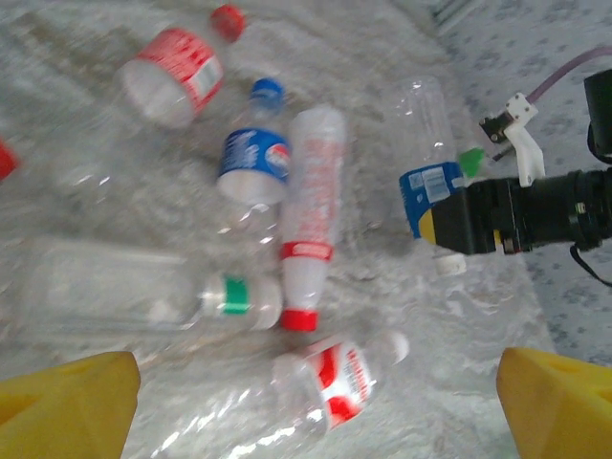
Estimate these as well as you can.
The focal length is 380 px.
Would a sideways shift to the camera's right take the gripper toward or away from the blue-labelled bottle seen at (253, 174)?
=> away from
Which side of the photo, top or bottom, should a crop start from so that the red cap seen at (294, 319) disappears before the blue-labelled bottle seen at (253, 174)?
=> bottom
